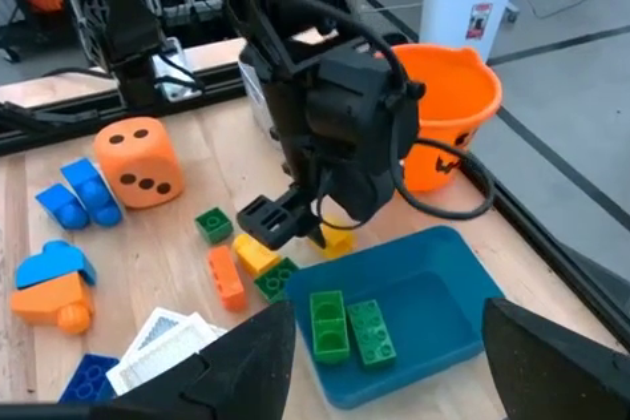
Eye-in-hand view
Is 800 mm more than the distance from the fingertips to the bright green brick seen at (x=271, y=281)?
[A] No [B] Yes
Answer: [B] Yes
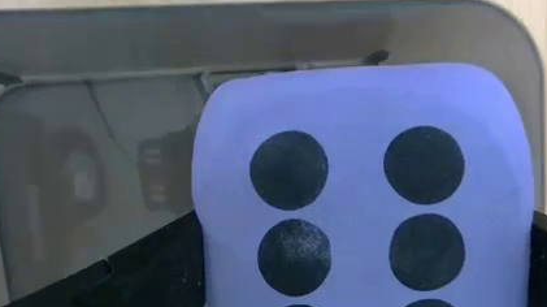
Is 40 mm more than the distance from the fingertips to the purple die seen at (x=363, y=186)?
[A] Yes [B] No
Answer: [A] Yes
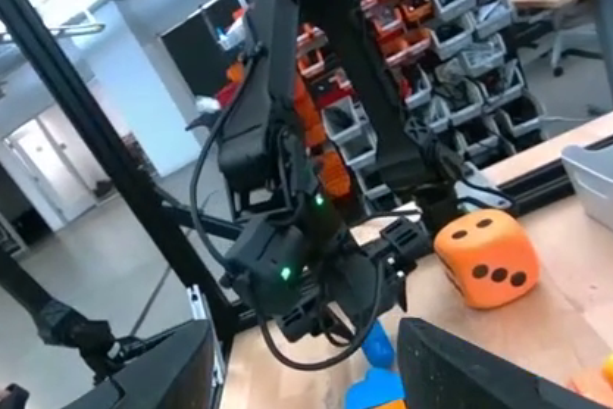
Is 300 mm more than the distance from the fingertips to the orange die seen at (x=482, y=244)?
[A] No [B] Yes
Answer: [A] No
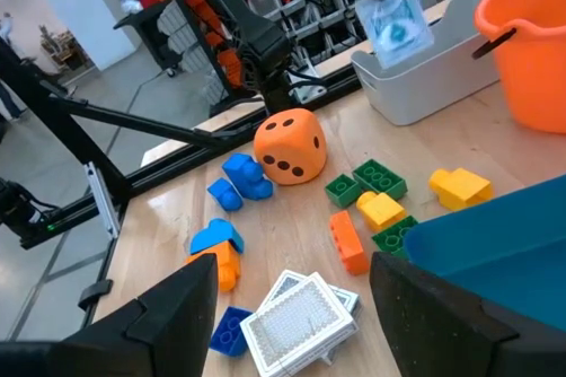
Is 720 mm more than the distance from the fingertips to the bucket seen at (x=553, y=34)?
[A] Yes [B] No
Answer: [A] Yes
